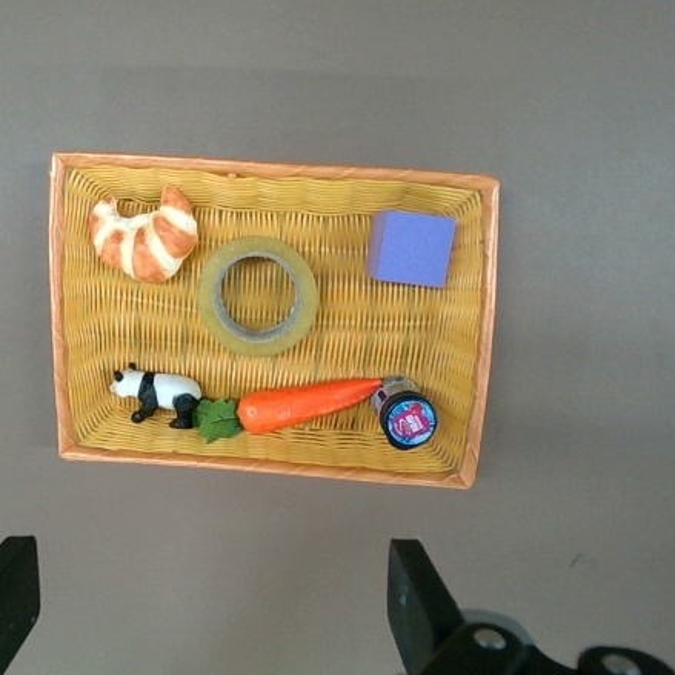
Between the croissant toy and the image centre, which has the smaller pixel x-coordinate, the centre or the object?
The object.

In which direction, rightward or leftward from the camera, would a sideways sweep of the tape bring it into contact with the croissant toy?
Leftward.

